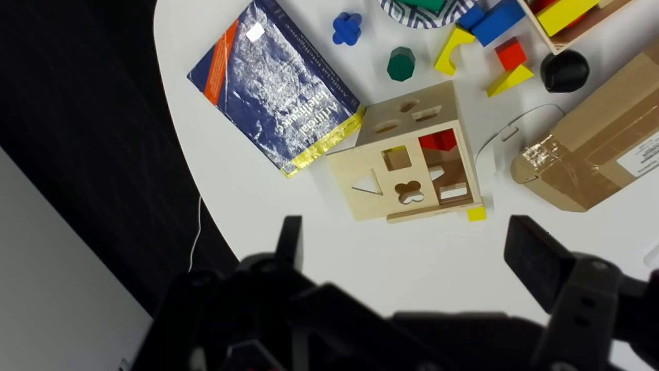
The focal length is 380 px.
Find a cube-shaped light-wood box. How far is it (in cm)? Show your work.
Location: (418, 169)
Endpoints: (334, 178), (468, 142)
Size in pixels = √((468 - 334)² + (178 - 142)²) = 139 px
Physical size ≈ 19.2 cm
Depth = focal length × physical size / size in pixels = 380 × 19.2 / 139 = 52.5 cm
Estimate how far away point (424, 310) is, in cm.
89.7
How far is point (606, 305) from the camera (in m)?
0.09
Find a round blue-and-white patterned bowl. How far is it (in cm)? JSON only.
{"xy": [422, 21], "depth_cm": 50.8}
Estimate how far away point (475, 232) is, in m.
0.73
